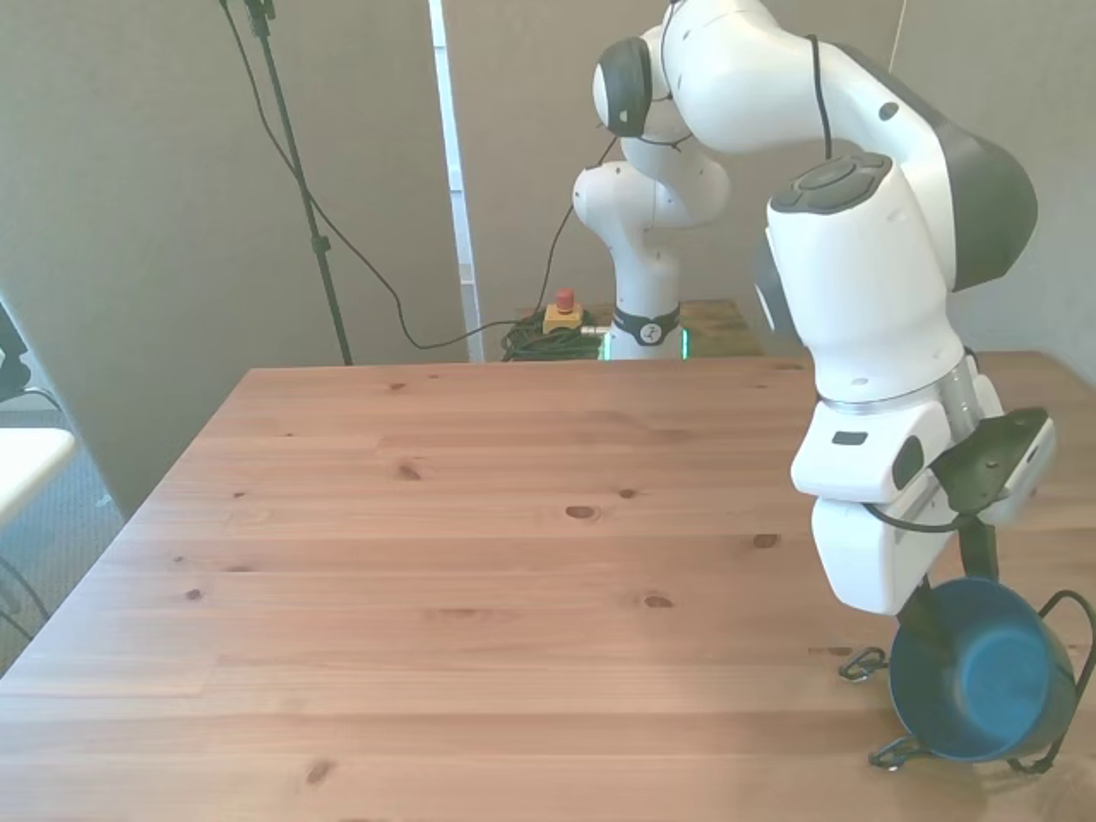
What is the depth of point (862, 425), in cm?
41.1
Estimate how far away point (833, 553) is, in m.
0.417
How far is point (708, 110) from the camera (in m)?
0.594
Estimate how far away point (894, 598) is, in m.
0.410
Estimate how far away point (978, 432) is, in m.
0.471
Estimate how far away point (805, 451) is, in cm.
42.8
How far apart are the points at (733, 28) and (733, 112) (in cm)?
7.1
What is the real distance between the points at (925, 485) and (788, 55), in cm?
36.2
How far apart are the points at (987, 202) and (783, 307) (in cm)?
13.6
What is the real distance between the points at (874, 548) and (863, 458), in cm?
5.3
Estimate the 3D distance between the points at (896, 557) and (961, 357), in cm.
12.7
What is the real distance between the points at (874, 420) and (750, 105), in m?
0.314
